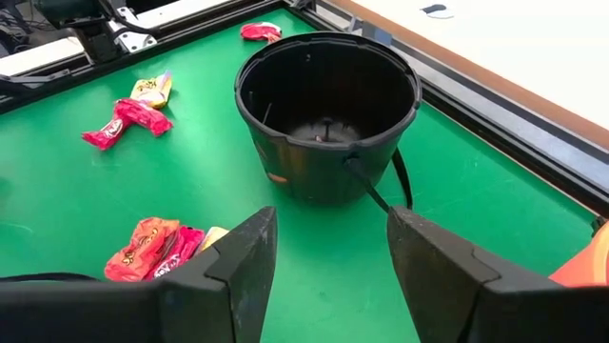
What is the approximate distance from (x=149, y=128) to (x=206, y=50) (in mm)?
216

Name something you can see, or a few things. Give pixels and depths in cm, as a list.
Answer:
- black bucket (327, 105): 41.1 cm

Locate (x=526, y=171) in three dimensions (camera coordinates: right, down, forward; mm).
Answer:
(281, 3, 384)

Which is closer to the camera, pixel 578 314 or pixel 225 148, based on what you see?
pixel 578 314

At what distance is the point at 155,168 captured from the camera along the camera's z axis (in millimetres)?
412

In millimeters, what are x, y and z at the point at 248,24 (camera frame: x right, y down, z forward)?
(-106, -282, 598)

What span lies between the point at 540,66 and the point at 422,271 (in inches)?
21.67

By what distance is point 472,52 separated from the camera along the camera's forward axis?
0.50 metres

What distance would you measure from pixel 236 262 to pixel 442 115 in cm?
45.3

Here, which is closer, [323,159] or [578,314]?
[578,314]

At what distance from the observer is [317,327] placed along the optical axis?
287 millimetres

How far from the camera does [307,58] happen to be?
364mm

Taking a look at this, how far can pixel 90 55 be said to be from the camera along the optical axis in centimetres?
53.2

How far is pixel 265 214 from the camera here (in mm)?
97

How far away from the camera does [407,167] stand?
39.7cm

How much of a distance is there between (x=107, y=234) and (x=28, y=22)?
263.9 cm

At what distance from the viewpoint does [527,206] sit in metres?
0.35
